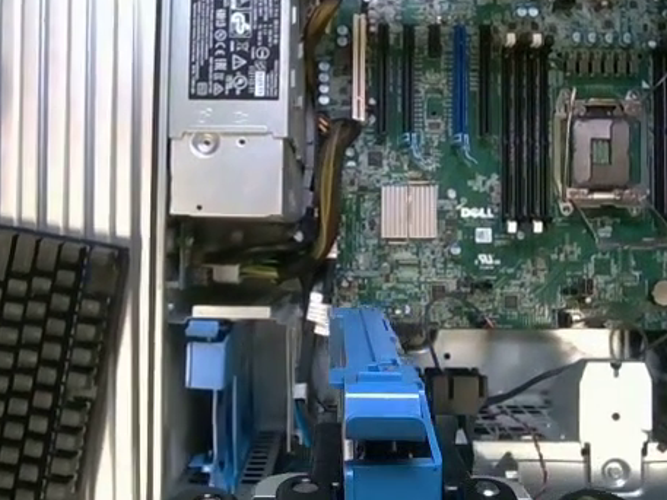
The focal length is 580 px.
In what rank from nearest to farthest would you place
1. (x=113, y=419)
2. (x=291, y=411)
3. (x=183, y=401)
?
1. (x=183, y=401)
2. (x=291, y=411)
3. (x=113, y=419)

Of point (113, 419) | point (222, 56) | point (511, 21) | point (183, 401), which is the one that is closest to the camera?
point (222, 56)

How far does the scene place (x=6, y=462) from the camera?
0.461 meters

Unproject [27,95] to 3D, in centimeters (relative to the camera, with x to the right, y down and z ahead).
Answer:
(-26.3, -13.3, 48.5)

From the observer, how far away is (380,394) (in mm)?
114

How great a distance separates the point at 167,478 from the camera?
338mm

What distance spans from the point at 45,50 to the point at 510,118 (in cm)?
39.9

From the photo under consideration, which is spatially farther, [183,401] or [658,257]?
[658,257]

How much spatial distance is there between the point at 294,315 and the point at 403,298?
126 millimetres

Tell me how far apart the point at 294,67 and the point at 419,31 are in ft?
0.535

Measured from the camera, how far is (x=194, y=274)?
1.144 ft

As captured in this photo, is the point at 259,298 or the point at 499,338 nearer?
the point at 259,298

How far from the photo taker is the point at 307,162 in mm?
429

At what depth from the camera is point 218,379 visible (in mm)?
328

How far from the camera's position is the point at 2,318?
0.463 metres

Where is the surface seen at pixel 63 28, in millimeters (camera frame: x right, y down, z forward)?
(-232, -190, 481)

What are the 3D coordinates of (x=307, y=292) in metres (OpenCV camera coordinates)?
(-0.018, 0.030, 0.410)

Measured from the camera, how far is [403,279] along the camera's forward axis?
466 mm

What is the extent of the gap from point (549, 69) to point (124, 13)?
0.360 metres

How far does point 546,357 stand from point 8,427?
1.434 feet

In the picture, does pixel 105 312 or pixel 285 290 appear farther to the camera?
pixel 105 312

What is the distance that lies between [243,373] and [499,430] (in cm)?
18.4

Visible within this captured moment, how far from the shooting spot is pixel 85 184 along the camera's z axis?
19.24 inches
